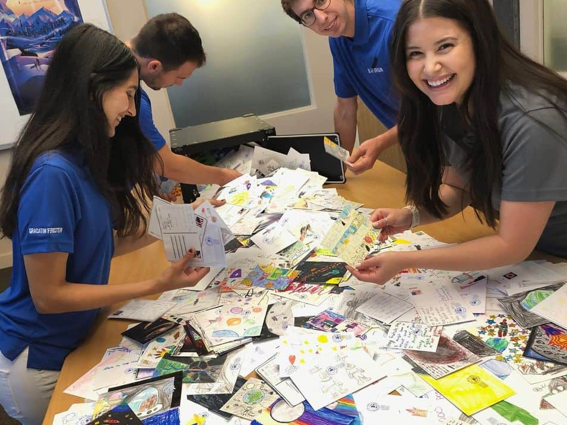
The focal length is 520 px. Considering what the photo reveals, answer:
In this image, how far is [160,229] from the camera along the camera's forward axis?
4.50 ft

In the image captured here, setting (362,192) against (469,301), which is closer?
(469,301)

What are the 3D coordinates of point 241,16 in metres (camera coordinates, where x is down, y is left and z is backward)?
(-1.33, 0.29, -3.52)

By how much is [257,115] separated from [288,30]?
0.62 m

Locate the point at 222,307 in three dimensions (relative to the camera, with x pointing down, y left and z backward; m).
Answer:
(0.26, 0.17, -1.39)

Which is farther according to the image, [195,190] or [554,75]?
[195,190]

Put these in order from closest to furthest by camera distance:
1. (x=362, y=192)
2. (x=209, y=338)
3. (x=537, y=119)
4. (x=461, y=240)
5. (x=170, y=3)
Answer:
(x=537, y=119)
(x=209, y=338)
(x=461, y=240)
(x=362, y=192)
(x=170, y=3)

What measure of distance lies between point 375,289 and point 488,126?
0.49m

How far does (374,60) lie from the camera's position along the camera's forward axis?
1.98 meters

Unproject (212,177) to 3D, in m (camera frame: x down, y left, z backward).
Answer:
(-0.14, 0.29, -2.13)

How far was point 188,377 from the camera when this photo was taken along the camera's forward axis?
1134 mm

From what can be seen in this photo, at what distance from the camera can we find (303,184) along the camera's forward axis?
2.09 meters

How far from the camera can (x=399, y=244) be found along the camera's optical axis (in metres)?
1.54

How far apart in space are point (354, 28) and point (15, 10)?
256cm

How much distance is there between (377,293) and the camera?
1314 mm

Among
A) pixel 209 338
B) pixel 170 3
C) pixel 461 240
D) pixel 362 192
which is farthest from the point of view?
pixel 170 3

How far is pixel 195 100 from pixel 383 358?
2.89 meters

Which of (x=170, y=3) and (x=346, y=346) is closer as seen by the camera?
(x=346, y=346)

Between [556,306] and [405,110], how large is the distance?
0.61 m

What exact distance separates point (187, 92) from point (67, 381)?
8.86 feet

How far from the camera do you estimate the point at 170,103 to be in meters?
3.59

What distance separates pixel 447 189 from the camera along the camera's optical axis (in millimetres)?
1530

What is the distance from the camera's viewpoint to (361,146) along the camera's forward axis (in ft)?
6.66
